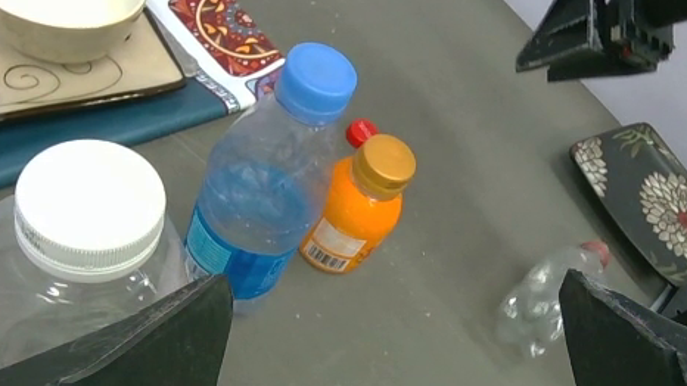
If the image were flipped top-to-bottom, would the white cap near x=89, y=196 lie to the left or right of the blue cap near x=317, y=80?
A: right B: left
B: left
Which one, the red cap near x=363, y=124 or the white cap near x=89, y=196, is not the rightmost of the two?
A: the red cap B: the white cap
B: the white cap
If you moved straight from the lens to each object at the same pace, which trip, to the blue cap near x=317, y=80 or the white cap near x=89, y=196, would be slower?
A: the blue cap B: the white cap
A: the blue cap
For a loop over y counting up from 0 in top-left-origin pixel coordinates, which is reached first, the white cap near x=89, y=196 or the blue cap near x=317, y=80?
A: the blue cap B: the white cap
A: the blue cap
